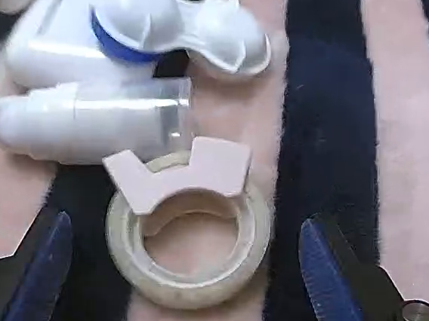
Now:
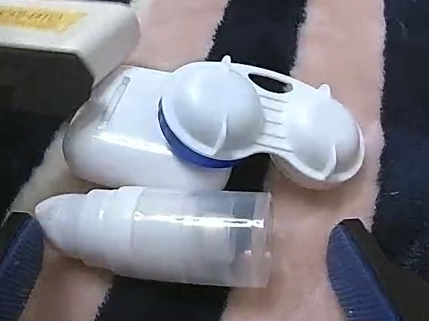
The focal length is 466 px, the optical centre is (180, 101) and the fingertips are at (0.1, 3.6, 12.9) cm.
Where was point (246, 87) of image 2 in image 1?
out of view
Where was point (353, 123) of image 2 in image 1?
[259, 29]
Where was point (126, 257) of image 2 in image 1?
[67, 145]
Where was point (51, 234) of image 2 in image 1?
[0, 133]
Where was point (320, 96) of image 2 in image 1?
[230, 6]
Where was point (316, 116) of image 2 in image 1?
[226, 20]
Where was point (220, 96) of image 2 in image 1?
out of view
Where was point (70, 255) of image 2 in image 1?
[17, 151]
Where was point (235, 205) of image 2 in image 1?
[162, 89]
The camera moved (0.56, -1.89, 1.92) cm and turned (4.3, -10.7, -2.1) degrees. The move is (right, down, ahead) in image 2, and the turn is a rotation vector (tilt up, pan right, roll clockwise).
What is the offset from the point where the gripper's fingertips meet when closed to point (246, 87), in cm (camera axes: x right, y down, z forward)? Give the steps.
Match in image 1: out of view, so can't triangulate
Depth ≈ 12.5 cm
Right of the camera = (x - centre x) · depth / focal length = (246 - 180) · 12.5 / 466 = 1.8 cm
Down from the camera = (y - centre y) · depth / focal length = (87 - 101) · 12.5 / 466 = -0.4 cm
From the fingertips = (right, down, depth) - fingertips = (1.8, -0.4, 12.5) - (0.1, 3.6, 12.9) = (1.7, -4.0, -0.4) cm
Is that point where the fingertips would close? no
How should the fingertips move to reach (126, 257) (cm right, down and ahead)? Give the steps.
Match in image 1: (67, 145)
Lens distortion: too large to triangulate
Depth ≈ 11.0 cm
Right of the camera ≈ -1.3 cm
Down from the camera ≈ 3.9 cm
From the fingertips = (right, down, depth) - fingertips = (-1.3, 3.9, 11.0) - (0.1, 3.6, 12.9) = (-1.4, 0.3, -1.9) cm
Is that point where the fingertips would close? yes
